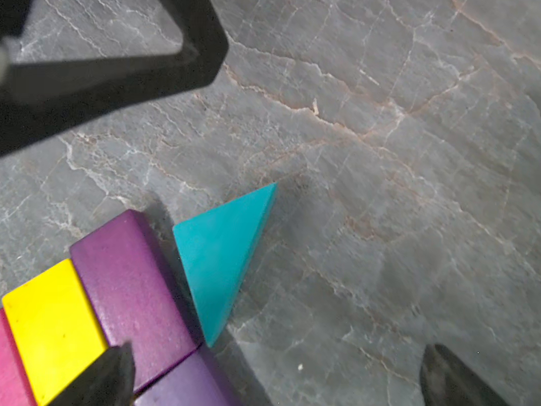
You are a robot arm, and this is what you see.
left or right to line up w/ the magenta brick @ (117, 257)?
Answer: Easy: left.
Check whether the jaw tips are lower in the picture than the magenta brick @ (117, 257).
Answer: Yes.
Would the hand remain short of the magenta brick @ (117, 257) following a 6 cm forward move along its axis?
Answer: no
